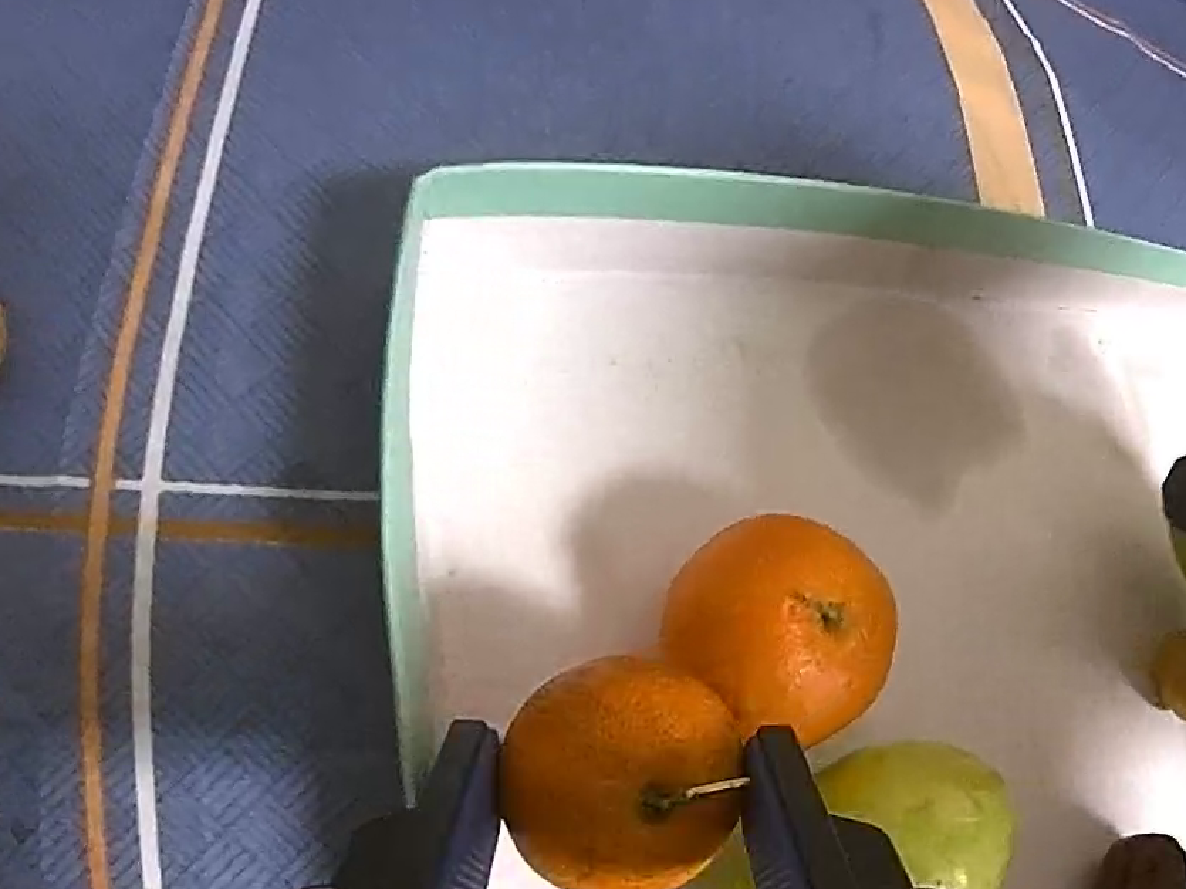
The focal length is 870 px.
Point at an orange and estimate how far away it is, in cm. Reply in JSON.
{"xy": [781, 615], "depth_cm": 12.8}
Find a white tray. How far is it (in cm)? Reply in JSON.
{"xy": [624, 365], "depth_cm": 16.8}
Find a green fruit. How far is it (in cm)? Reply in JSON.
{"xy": [948, 814], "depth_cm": 12.0}
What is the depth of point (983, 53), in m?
0.231
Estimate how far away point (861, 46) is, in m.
0.215
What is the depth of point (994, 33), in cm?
23.8
